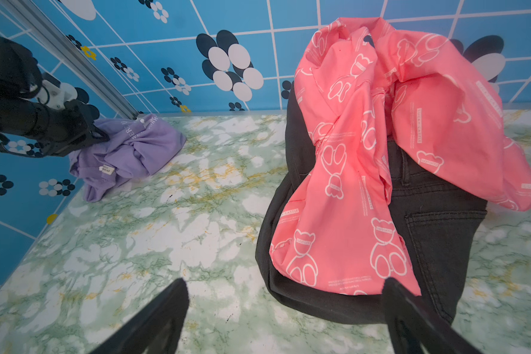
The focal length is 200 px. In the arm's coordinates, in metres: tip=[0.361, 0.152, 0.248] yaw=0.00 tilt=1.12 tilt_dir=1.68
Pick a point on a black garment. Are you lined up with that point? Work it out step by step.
Black garment: pixel (438, 214)
Going straight down, the gripper lands at: (315, 317)
Error right in the image: about 0.171 m
Error up in the image: about 0.097 m
Image right, in the arm's axes = (cos(yaw), sin(yaw)) = (cos(0.00), sin(0.00)) = (1.000, 0.000)
Image up, in the arm's axes = (-sin(yaw), cos(yaw)) = (0.000, 1.000)
Move = error right * image right + error up * image up = 0.171 * (1.000, 0.000) + 0.097 * (0.000, 1.000) = (0.171, 0.097) m
Target = tip + move = (0.361, 0.152) + (0.171, 0.097) = (0.532, 0.249) m
Length of the move = sqrt(0.171^2 + 0.097^2) = 0.197 m
Lined up (within 0.02 m)? 0.197 >= 0.02, so no
